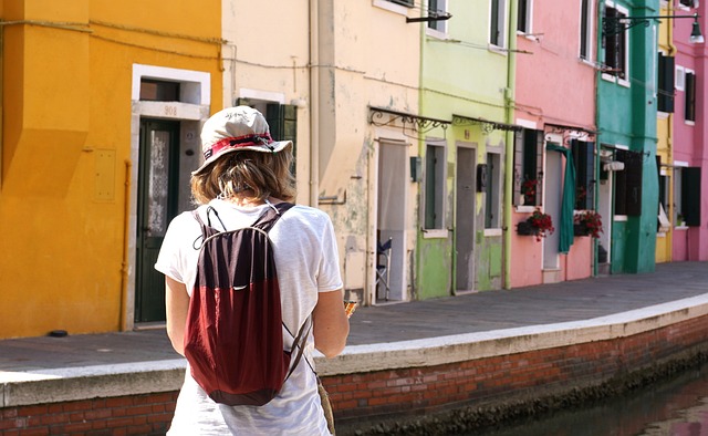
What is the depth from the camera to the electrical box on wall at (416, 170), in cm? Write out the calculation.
Opposite edges: (415, 156), (415, 182)
Physical size parallel to the image plane ≈ 34.2 cm
Apparent size = 182 - 156 = 26 px
Focal length ≈ 1430 px
Depth = focal length * physical size / apparent size = 1430 * 34.2 / 26 = 1881.0 cm
